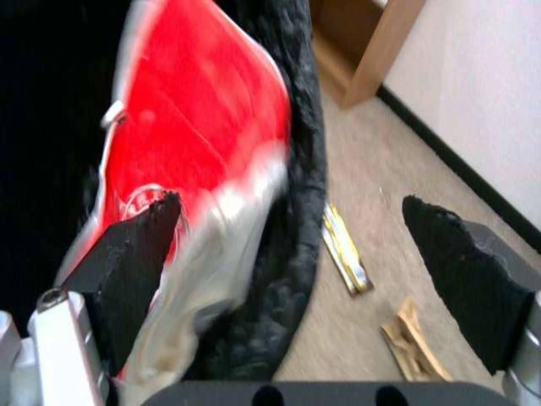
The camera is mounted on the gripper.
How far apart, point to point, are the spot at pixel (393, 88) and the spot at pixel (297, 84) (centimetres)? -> 118.5 centimetres
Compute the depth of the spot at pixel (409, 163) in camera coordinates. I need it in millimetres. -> 981 millimetres
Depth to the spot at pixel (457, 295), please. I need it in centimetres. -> 9.3 centimetres
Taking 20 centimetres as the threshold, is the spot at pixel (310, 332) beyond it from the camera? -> yep
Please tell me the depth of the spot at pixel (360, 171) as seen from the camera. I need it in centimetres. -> 82.4 centimetres
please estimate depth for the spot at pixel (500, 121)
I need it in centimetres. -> 96.8 centimetres
